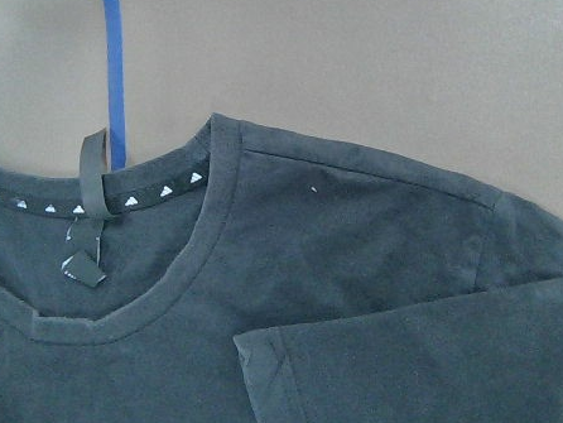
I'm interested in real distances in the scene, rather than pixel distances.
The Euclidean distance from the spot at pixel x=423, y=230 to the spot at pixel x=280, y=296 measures 3.1 inches.
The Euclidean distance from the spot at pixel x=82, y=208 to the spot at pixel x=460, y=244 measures 8.1 inches.
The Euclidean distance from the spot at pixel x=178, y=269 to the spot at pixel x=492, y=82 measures 7.3 inches.
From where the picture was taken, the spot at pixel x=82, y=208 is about 13.1 inches away.
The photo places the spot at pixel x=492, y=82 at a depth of 11.1 inches.
